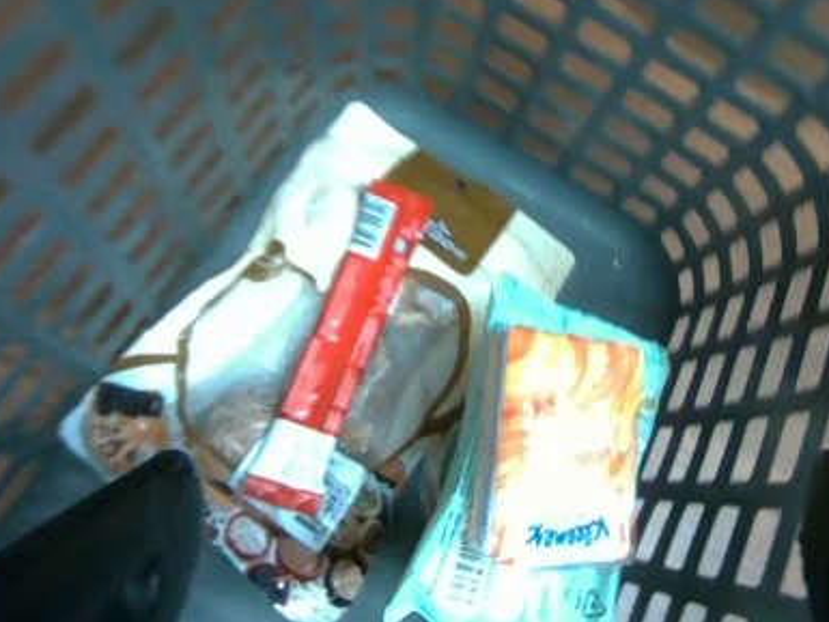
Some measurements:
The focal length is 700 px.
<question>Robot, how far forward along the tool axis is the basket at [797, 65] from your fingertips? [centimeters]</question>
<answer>The basket at [797, 65]: 21.1 cm.</answer>
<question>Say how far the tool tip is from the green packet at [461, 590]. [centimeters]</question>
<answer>16.8 cm from the fingertips.</answer>
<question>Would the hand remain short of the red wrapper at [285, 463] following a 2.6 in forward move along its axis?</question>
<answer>yes</answer>
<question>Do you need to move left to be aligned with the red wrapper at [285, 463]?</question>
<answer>yes</answer>
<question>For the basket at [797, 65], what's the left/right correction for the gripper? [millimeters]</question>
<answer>From here, 123 mm to the right.</answer>
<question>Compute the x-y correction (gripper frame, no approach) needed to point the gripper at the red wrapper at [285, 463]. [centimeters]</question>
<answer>Move 8.8 cm to the left and 14.4 cm down.</answer>
